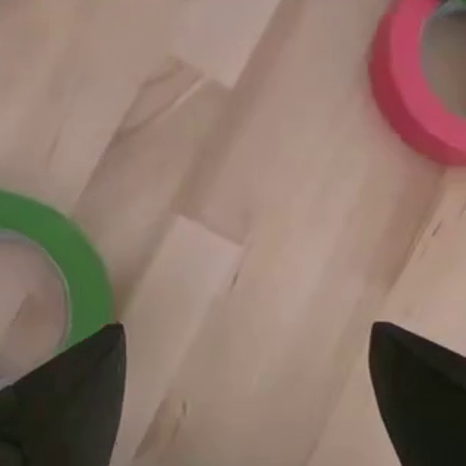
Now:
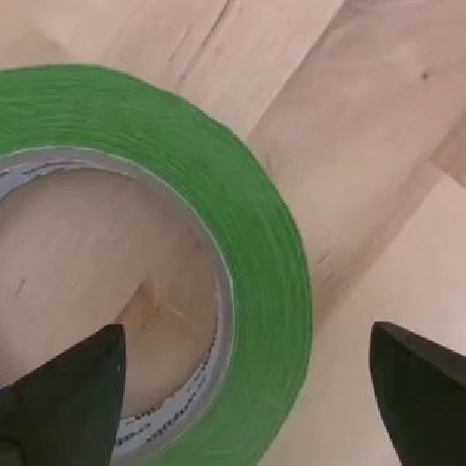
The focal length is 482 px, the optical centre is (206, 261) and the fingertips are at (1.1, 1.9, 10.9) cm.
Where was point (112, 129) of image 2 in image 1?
[1, 217]
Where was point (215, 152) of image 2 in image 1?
[54, 224]
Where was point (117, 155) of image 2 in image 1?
[6, 228]
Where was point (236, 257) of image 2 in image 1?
[72, 280]
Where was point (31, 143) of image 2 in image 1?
out of view
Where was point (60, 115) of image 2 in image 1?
out of view
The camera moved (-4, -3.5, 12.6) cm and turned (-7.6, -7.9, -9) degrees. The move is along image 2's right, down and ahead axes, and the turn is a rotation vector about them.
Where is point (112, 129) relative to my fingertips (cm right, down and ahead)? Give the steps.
Match in image 1: (1, 217)
Lens distortion: small, but the shift is too small to rely on once the turn is undone
Depth ≈ 11.0 cm
Right of the camera = (x - centre x) × depth / focal length = (112 - 206) × 11.0 / 482 = -2.1 cm
Down from the camera = (y - centre y) × depth / focal length = (129 - 261) × 11.0 / 482 = -3.0 cm
Offset = (right, down, depth) - fingertips = (-2.1, -3.0, 11.0) - (1.1, 1.9, 10.9) = (-3.2, -4.9, 0.1) cm
If I closed now, would that point be between the fingertips? no
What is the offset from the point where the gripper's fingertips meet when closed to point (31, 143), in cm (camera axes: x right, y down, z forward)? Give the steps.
Match in image 1: out of view, so can't triangulate
Depth ≈ 11.0 cm
Right of the camera = (x - centre x) × depth / focal length = (31 - 206) × 11.0 / 482 = -4.0 cm
Down from the camera = (y - centre y) × depth / focal length = (143 - 261) × 11.0 / 482 = -2.7 cm
Offset = (right, down, depth) - fingertips = (-4.0, -2.7, 11.0) - (1.1, 1.9, 10.9) = (-5.1, -4.6, 0.1) cm
If I closed now, would that point be between the fingertips? no
